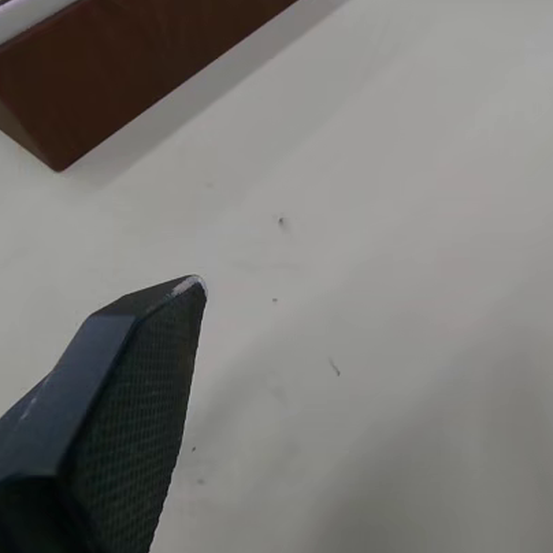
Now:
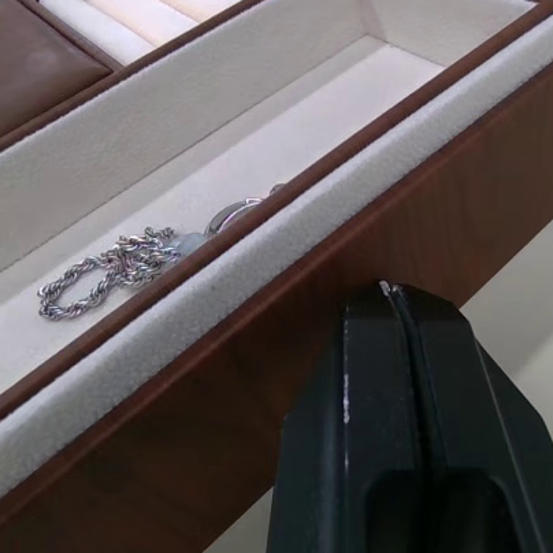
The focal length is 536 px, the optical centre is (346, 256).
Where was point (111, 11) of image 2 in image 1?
out of view
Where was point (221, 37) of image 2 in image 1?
out of view
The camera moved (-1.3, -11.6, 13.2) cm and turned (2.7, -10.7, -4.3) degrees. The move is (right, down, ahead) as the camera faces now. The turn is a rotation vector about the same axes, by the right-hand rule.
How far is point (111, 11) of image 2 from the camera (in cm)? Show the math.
In image 1: out of view, so can't triangulate
Depth by eye ≈ 14.9 cm
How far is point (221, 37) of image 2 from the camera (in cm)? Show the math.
In image 1: out of view, so can't triangulate
Depth by eye ≈ 12.6 cm
